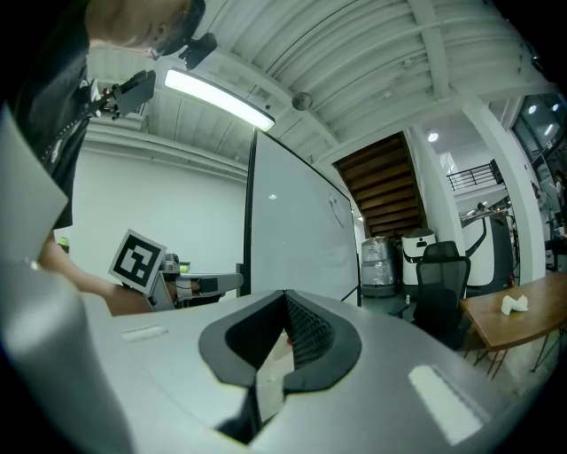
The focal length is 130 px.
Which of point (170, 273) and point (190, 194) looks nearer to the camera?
point (170, 273)

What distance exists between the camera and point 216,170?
2045mm

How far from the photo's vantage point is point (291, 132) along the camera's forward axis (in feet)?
5.64

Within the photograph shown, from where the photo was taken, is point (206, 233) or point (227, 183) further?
point (227, 183)

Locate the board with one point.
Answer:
[296,238]

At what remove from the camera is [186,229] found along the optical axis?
165.2cm

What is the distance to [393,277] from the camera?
176.1 cm

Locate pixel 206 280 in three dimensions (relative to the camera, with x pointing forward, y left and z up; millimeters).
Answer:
(159, 105, -75)

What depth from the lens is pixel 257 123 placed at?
3.974 ft

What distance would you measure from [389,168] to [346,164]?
778mm

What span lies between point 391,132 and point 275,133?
62.89 inches

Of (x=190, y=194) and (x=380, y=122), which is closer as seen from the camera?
(x=380, y=122)

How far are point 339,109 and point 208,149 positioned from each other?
2.04 meters

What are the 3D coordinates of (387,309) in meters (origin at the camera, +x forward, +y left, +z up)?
(1.364, -1.393, -1.143)

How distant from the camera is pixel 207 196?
1.95 meters

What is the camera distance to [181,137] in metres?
1.53

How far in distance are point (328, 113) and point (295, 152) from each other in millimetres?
841

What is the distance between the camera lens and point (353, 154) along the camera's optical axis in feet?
6.33
